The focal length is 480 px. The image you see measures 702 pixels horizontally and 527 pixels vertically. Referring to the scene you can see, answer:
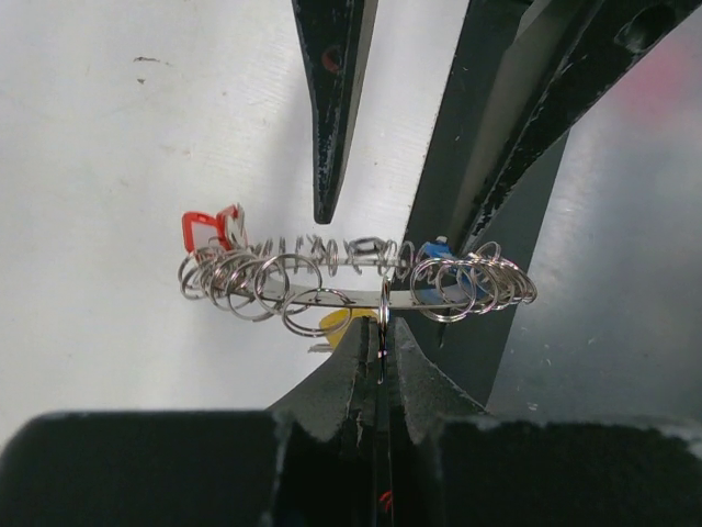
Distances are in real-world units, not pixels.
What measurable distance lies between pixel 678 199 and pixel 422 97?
291mm

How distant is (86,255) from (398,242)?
0.250m

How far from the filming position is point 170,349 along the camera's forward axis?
405 mm

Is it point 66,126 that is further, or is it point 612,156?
point 612,156

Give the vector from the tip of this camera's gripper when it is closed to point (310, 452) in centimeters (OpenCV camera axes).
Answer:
(-1.4, -0.3, -10.6)

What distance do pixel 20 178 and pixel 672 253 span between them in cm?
59.2

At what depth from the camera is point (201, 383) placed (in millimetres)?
412

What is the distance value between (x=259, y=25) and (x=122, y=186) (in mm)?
165

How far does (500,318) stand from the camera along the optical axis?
44.7cm

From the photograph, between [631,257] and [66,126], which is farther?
[631,257]

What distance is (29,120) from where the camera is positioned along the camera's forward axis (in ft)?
1.205

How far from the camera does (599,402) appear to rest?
0.478m

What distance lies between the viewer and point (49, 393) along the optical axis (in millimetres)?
395

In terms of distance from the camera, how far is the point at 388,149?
41.0 centimetres

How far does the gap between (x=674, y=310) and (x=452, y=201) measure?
27.9cm

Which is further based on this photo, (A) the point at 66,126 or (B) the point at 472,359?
(B) the point at 472,359

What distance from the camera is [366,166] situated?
16.10 inches

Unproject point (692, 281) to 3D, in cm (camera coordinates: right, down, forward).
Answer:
(36.6, 1.9, 47.8)

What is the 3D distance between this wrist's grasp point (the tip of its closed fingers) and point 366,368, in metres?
0.048

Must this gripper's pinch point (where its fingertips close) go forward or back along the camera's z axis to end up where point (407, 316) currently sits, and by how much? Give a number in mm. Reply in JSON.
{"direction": "forward", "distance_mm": 282}

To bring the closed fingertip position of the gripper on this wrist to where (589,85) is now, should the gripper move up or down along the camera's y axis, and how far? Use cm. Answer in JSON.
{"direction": "up", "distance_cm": 5.8}

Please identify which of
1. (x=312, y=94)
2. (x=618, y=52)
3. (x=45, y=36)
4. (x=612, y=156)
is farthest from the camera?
(x=612, y=156)

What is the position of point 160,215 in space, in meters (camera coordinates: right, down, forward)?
(-0.150, -0.038, 0.390)

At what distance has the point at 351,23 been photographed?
0.103 metres

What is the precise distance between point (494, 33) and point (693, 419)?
469 millimetres

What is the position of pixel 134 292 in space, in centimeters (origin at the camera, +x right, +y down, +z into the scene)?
(-17.2, 2.3, 39.4)

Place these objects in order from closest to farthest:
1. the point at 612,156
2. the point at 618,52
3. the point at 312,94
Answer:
1. the point at 618,52
2. the point at 312,94
3. the point at 612,156
